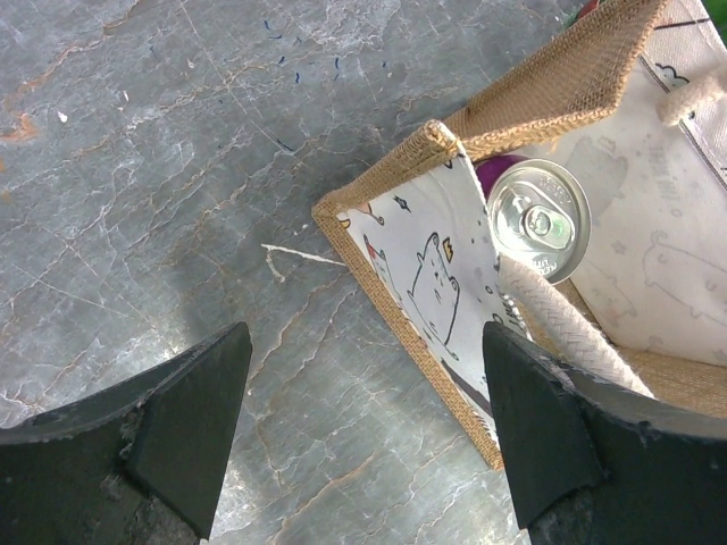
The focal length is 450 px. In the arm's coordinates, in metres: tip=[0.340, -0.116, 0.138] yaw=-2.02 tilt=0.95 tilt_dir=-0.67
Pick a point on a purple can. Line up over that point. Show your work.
Purple can: pixel (536, 219)
Going straight down, the gripper lands at: (304, 311)
Offset right in the picture ~ 0.080 m
Offset up in the picture ~ 0.042 m
Picture right, in the arm's axes = (cos(yaw), sin(yaw)) = (cos(-2.02), sin(-2.02)) = (-0.434, -0.901)
Picture up, in the arm's axes = (-sin(yaw), cos(yaw)) = (0.901, -0.434)
Move = offset right * picture right + offset up * picture up = 0.080 * (-0.434, -0.901) + 0.042 * (0.901, -0.434) = (0.003, -0.090) m
New position = tip + move = (0.340, -0.116) + (0.003, -0.090) = (0.343, -0.206) m
Length of the move = sqrt(0.003**2 + (-0.090)**2) = 0.090 m
Already lined up (within 0.02 m)? 0.090 >= 0.02, so no
